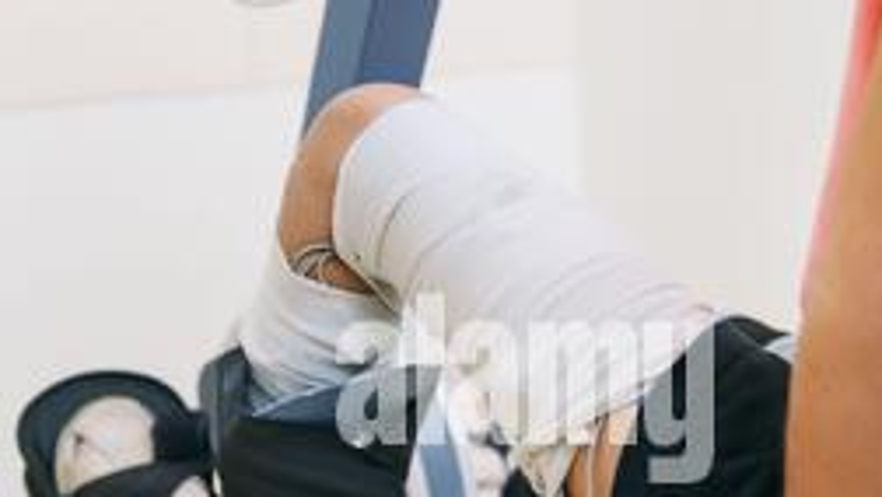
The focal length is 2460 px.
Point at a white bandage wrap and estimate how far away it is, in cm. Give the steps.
Location: (509, 281)
Edges: (362, 138), (635, 400)
Size in pixels = sqrt((635 - 362)**2 + (400 - 138)**2) = 378 px
True size ~ 23.9 cm
Depth = focal length * true size / size in pixels = 2460 * 23.9 / 378 = 155.5 cm
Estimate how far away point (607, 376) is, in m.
1.522
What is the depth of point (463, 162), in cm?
159.5
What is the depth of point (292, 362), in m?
1.782
